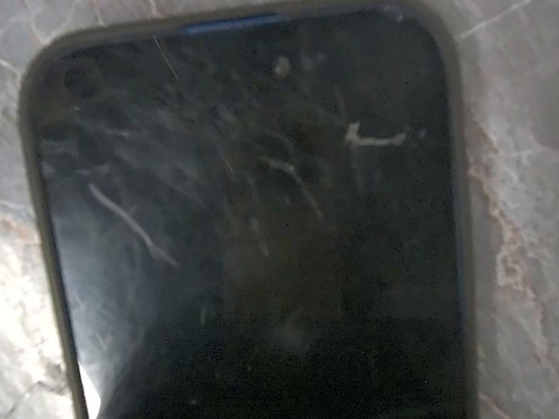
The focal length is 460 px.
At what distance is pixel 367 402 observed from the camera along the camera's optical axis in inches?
3.48

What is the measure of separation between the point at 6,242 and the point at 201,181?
0.042 m

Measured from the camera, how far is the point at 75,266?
0.283ft

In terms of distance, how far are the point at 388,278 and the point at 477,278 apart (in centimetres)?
2.0

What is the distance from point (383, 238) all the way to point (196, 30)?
0.159 ft

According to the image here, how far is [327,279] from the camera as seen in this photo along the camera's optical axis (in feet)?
0.285

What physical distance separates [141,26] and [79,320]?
0.052m

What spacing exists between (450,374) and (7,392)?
89 millimetres

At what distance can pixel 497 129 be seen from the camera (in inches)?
3.54

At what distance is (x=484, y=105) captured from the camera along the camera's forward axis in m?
0.090

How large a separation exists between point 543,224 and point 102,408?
9.2 centimetres

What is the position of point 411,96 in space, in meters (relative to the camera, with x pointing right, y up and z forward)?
(0.024, 0.019, 0.085)

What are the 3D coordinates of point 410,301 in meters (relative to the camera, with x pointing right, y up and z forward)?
(0.025, -0.017, 0.087)

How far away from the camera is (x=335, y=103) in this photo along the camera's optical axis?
0.085m

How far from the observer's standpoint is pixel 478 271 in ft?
0.302

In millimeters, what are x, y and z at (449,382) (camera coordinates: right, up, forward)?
(33, -32, 88)

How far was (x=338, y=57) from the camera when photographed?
0.084 m

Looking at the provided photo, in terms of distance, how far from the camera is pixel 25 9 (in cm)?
8.9
